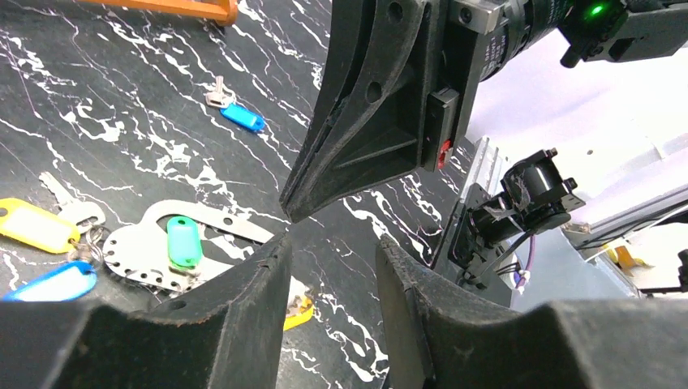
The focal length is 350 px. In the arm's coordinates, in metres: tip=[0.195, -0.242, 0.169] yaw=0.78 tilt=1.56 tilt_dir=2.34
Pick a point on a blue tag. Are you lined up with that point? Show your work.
Blue tag: at (235, 113)
Where the gripper would land, going straight down: (214, 335)
Gap right in the picture ≈ -0.031 m, after correcting for the viewing angle (in raw pixels, the point is right of the landing spot)
Gap up in the picture ≈ 0.223 m
Picture right, in the arm's axes = (cos(yaw), sin(yaw)) = (cos(0.78), sin(0.78)) = (0.711, 0.703)
Picture up, in the arm's axes = (-sin(yaw), cos(yaw)) = (-0.703, 0.711)
Move = gap right · picture right + gap up · picture up = -0.031 · (0.711, 0.703) + 0.223 · (-0.703, 0.711) = (-0.179, 0.137) m
Target = tip + move = (0.195, -0.242) + (-0.179, 0.137) = (0.016, -0.105) m
Distance to move = √((-0.179)² + 0.137²) = 0.225 m
Lined up (within 0.02 m)? 0.225 ≥ 0.02, so no
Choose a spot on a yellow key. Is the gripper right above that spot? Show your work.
Yellow key: at (29, 224)
Where the gripper would land, going straight down: (214, 335)
Gap right in the picture ≈ -0.130 m
Gap up in the picture ≈ 0.043 m
Picture right, in the arm's axes = (cos(yaw), sin(yaw)) = (cos(0.78), sin(0.78)) = (0.711, 0.703)
Picture up, in the arm's axes = (-sin(yaw), cos(yaw)) = (-0.703, 0.711)
Move = gap right · picture right + gap up · picture up = -0.130 · (0.711, 0.703) + 0.043 · (-0.703, 0.711) = (-0.123, -0.061) m
Target = tip + move = (0.195, -0.242) + (-0.123, -0.061) = (0.072, -0.303) m
Distance to move = √((-0.123)² + (-0.061)²) = 0.137 m
Lined up (within 0.02 m)? 0.137 ≥ 0.02, so no
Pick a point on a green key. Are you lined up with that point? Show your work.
Green key: at (185, 251)
Where the gripper would land, going straight down: (214, 335)
Gap right in the picture ≈ -0.038 m
Gap up in the picture ≈ 0.050 m
Picture right, in the arm's axes = (cos(yaw), sin(yaw)) = (cos(0.78), sin(0.78)) = (0.711, 0.703)
Picture up, in the arm's axes = (-sin(yaw), cos(yaw)) = (-0.703, 0.711)
Move = gap right · picture right + gap up · picture up = -0.038 · (0.711, 0.703) + 0.050 · (-0.703, 0.711) = (-0.062, 0.009) m
Target = tip + move = (0.195, -0.242) + (-0.062, 0.009) = (0.133, -0.233) m
Distance to move = √((-0.062)² + 0.009²) = 0.063 m
Lined up (within 0.02 m)? 0.063 ≥ 0.02, so no
